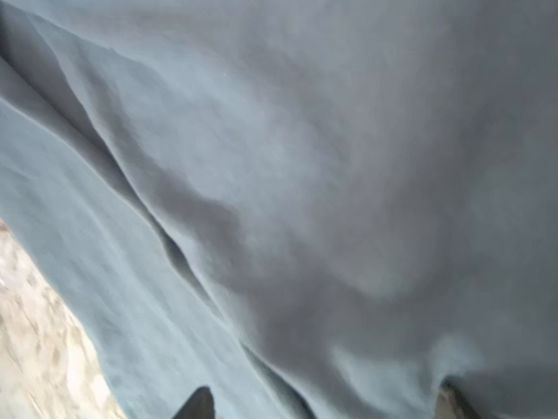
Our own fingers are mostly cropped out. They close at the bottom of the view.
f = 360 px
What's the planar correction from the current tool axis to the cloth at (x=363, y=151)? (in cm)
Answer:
In the gripper's own frame, pointing the fingers straight at the cloth at (x=363, y=151) calls for a shift of 1.0 cm to the right and 5.8 cm up.
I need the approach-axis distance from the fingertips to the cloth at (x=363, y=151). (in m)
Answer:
0.021 m forward.
